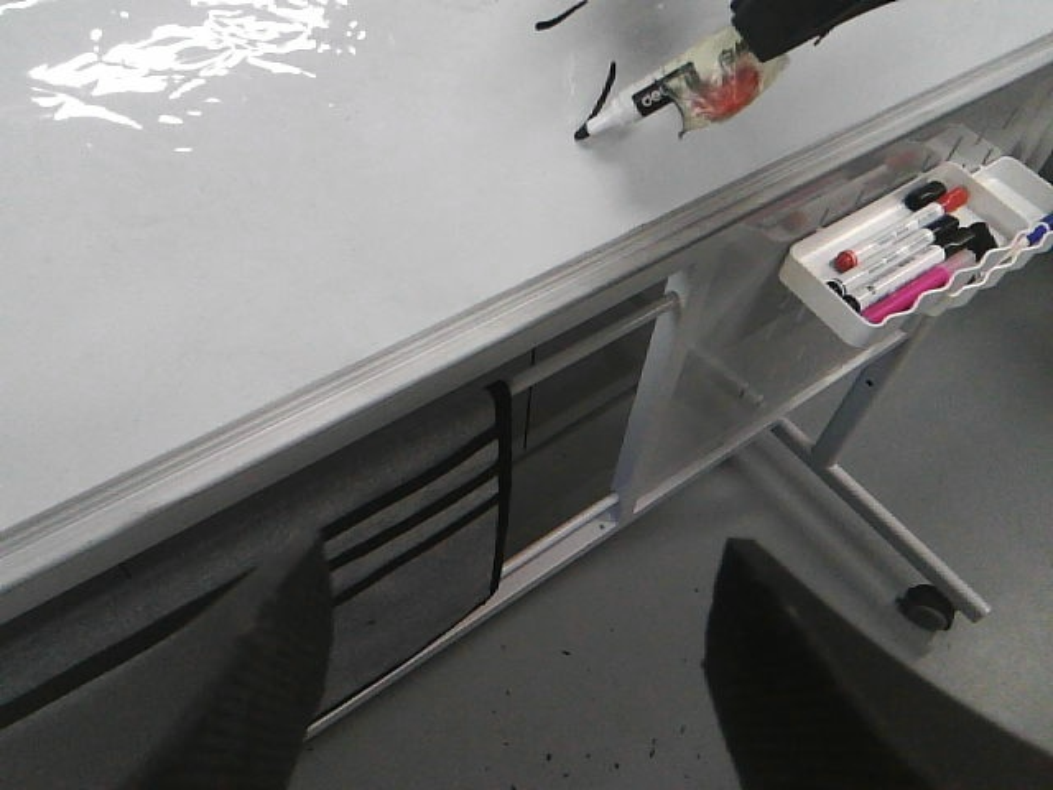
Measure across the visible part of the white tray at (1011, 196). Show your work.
Physical size ≈ 10.1 cm
Edges: (894, 192), (956, 306)
Size in the image = √((956 - 894)² + (306 - 192)²) = 130 px
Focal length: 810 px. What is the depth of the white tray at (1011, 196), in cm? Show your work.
Distance from the camera = focal length · physical size / size in the image = 810 · 10.1 / 130 = 62.9 cm
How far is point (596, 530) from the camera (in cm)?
74.9
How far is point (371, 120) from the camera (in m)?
0.307
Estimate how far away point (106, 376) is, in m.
0.279
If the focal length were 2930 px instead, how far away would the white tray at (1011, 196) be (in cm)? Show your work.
Distance from the camera = focal length · physical size / size in the image = 2930 · 10.1 / 130 = 227.6 cm
